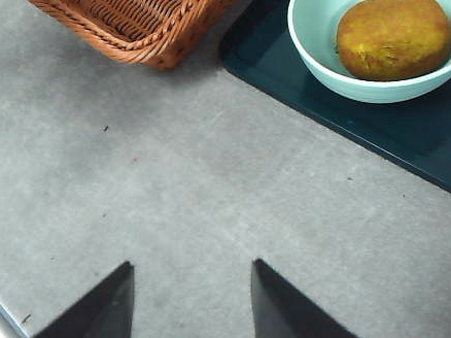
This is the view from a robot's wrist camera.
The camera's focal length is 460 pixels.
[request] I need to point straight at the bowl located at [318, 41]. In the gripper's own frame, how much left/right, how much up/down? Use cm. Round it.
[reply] 9 cm to the right, then 3 cm up
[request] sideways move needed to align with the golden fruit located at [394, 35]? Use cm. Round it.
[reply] 13 cm to the right
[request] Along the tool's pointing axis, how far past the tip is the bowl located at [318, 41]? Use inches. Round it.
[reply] approximately 9 in
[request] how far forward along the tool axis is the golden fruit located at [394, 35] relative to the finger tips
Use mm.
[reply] approximately 197 mm
